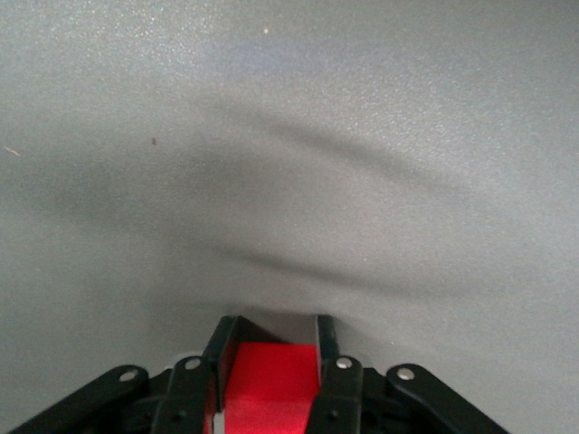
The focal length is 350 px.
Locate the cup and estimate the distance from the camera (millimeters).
I can't spot any cup.
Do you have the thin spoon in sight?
Nope
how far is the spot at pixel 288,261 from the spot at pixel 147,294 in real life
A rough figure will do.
Around 64 millimetres
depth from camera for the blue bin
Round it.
I don't see any blue bin in this image.
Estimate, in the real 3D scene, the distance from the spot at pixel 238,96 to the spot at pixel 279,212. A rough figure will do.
Around 49 millimetres
